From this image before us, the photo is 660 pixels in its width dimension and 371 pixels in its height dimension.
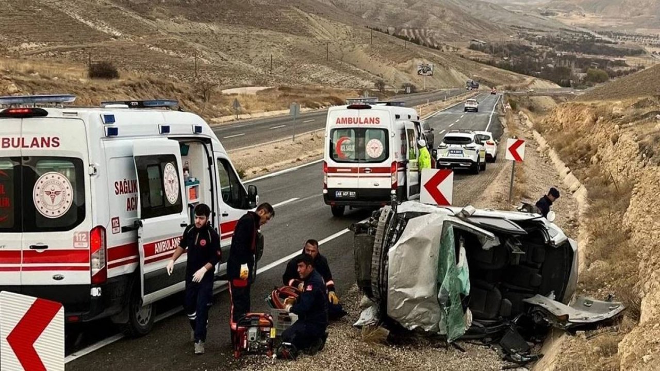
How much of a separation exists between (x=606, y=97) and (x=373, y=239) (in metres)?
39.5

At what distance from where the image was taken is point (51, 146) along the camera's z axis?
6910 mm

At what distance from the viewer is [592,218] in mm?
14578

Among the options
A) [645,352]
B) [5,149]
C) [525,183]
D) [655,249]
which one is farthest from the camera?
[525,183]

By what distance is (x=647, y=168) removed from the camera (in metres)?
14.8

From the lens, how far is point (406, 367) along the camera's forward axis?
744cm

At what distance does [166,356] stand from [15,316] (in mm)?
3596

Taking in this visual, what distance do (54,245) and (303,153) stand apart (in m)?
26.1

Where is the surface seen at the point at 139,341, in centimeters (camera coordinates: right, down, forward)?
(-218, 179, 784)

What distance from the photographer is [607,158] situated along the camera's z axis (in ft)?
73.3

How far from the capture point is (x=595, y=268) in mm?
10312

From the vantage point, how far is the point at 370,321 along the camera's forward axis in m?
8.30

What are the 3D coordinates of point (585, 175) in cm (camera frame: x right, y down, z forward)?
(861, -32, 2306)

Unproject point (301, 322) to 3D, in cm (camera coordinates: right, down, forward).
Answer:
(-31, 151, 750)

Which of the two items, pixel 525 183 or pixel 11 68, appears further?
pixel 11 68

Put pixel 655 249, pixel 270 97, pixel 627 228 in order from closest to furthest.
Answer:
pixel 655 249 < pixel 627 228 < pixel 270 97

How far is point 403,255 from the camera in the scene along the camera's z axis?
783 cm

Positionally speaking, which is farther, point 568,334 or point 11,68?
point 11,68

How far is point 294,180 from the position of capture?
76.8ft

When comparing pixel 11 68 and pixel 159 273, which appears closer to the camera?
pixel 159 273

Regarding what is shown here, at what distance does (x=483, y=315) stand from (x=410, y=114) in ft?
28.7

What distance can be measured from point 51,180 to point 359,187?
368 inches

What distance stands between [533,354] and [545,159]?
25.2 meters
